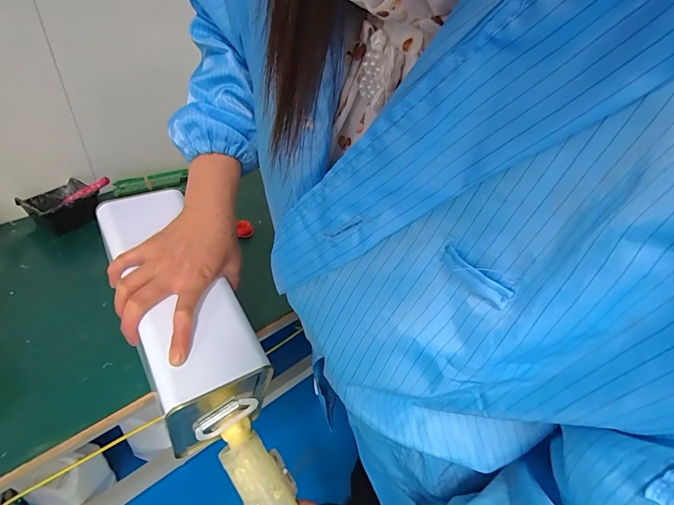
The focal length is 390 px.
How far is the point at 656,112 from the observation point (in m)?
0.126

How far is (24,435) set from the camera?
1.380 ft

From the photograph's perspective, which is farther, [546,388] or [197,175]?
[197,175]

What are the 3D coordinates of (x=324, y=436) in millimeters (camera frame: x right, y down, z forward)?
(-41, 560, 1201)

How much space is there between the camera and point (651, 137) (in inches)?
4.96

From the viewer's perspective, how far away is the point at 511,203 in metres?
0.154

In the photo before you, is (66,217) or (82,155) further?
(82,155)

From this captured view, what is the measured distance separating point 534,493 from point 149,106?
1.105 meters

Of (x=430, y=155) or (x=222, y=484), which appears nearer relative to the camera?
(x=430, y=155)

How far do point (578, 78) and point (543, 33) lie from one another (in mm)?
18

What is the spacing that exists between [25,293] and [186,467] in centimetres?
76.5

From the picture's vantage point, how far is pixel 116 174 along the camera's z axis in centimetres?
94.2

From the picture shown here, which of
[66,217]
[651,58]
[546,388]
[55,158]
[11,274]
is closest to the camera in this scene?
[651,58]

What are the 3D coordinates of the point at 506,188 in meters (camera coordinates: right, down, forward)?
(0.063, -0.024, 0.155)

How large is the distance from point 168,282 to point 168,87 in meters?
0.863

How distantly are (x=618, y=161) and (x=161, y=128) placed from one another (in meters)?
1.121

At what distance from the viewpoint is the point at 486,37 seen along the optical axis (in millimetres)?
130

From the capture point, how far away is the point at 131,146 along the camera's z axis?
970mm

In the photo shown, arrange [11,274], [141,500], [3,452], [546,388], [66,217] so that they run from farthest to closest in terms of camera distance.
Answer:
[141,500]
[66,217]
[11,274]
[3,452]
[546,388]

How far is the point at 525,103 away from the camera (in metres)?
0.139

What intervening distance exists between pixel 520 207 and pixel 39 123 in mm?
1080

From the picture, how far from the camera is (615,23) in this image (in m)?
0.120

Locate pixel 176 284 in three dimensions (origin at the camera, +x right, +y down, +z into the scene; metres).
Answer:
(-0.161, 0.032, 0.381)
